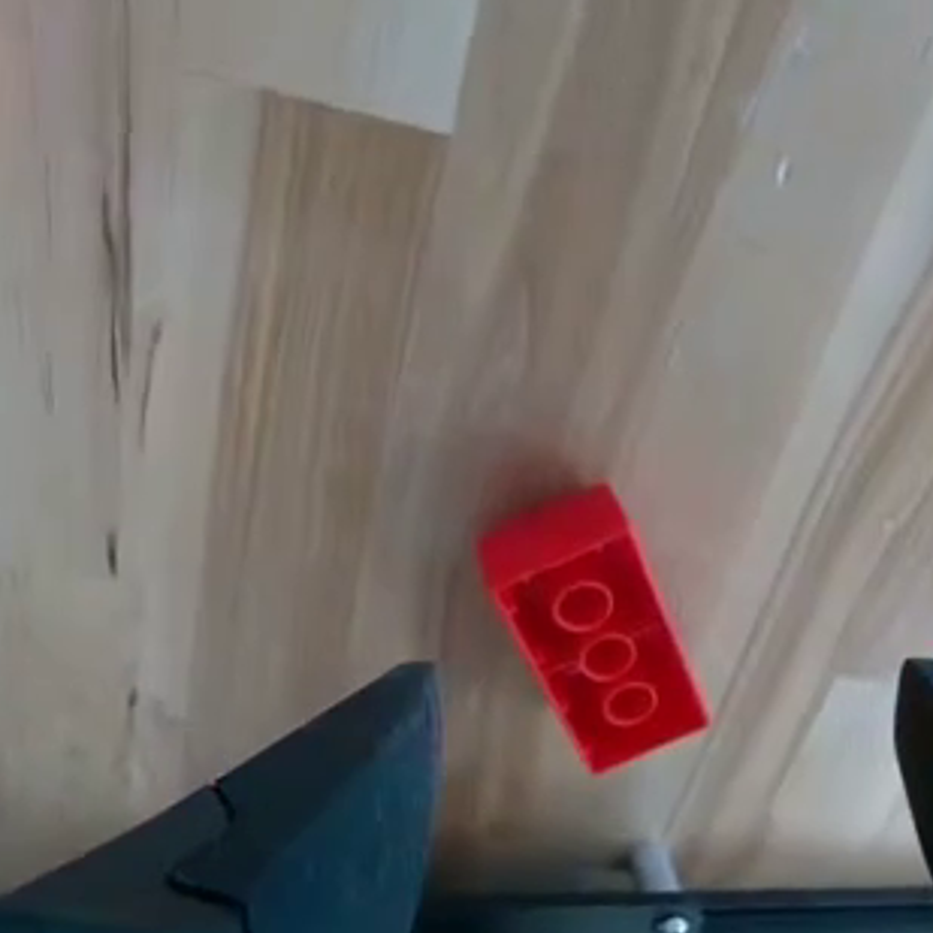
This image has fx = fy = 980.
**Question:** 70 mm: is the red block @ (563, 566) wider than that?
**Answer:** no

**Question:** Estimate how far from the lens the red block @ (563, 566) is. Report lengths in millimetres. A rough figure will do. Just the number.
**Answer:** 206

